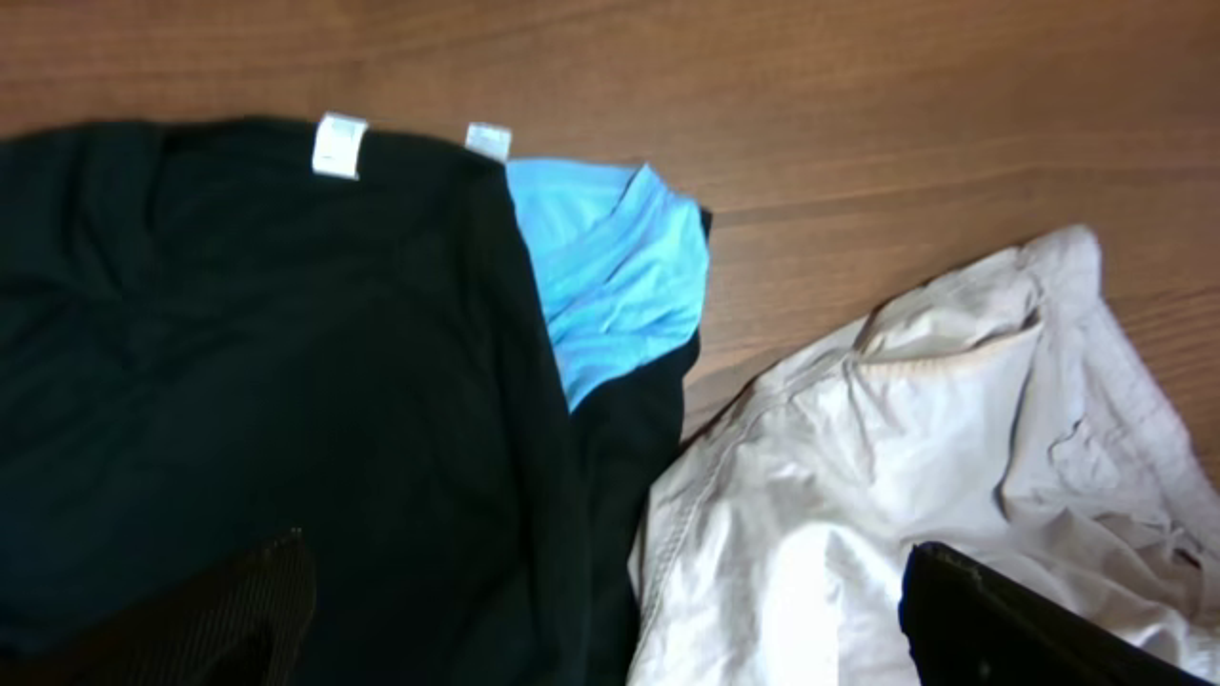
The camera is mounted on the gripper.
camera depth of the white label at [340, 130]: 36.2cm
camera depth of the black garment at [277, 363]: 32.9cm
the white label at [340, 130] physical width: 2.6cm
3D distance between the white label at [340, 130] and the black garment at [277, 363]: 14.1cm
